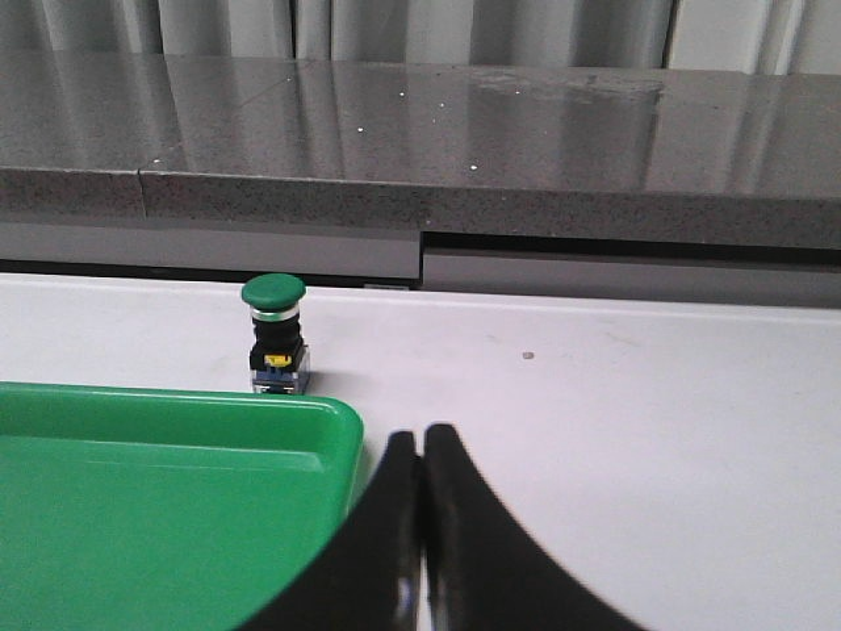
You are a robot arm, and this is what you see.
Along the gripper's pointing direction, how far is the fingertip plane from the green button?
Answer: 26.5 centimetres.
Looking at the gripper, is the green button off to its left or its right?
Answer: Left.
